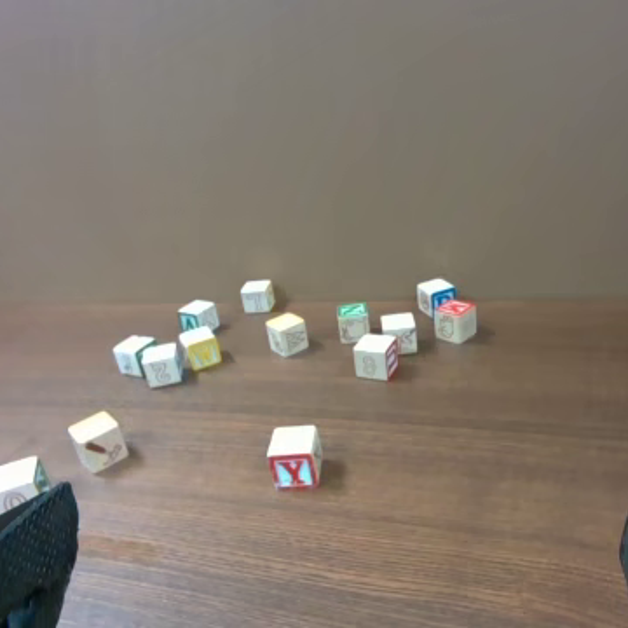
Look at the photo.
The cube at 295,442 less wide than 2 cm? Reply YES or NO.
NO
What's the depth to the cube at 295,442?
15.1 in
